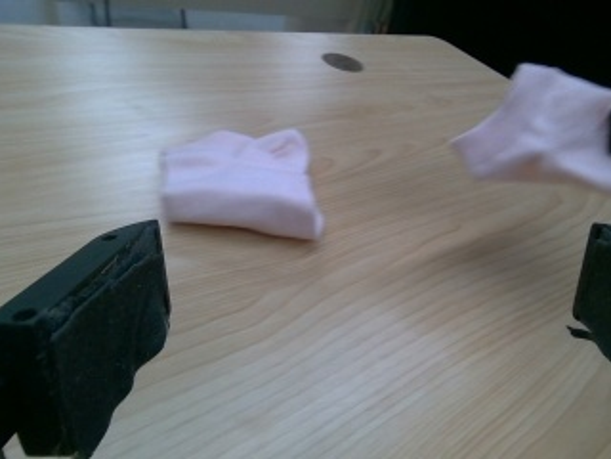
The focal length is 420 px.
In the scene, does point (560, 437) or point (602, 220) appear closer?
point (560, 437)

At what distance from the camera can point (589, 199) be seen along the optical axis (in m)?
0.355

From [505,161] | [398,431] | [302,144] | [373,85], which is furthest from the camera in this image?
[373,85]

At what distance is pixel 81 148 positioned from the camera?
263mm

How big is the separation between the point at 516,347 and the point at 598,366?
0.049 meters

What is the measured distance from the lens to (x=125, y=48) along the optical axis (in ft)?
1.231

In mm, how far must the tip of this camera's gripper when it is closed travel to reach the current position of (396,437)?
104

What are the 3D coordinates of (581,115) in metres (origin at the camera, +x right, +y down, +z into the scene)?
(0.139, -0.057, 0.200)

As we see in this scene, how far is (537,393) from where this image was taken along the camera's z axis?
19.8 centimetres

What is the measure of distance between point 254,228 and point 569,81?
0.602ft

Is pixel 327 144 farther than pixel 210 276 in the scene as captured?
Yes

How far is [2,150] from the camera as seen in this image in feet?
0.811

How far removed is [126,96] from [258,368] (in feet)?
0.787

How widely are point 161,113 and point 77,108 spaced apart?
0.054 metres

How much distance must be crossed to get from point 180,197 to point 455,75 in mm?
439

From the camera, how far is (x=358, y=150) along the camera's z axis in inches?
13.05

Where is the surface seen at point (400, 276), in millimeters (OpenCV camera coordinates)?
(55, 27, 238)

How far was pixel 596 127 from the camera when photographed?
7.84 inches

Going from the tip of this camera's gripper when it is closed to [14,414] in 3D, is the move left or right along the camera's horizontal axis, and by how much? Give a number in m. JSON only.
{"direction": "left", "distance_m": 0.056}

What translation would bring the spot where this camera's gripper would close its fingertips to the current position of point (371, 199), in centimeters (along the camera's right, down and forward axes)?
(3.0, -2.3, 17.5)

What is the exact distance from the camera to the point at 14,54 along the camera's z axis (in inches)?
12.88

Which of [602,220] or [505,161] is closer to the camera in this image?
[505,161]

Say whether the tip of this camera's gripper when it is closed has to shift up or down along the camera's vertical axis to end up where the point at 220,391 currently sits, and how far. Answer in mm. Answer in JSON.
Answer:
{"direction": "down", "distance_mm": 63}

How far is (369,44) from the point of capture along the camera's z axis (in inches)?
21.13

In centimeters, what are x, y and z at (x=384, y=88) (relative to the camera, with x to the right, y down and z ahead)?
(8.5, -14.9, 43.7)

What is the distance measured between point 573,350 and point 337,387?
5.61 inches

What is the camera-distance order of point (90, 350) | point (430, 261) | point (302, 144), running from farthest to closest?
1. point (302, 144)
2. point (430, 261)
3. point (90, 350)
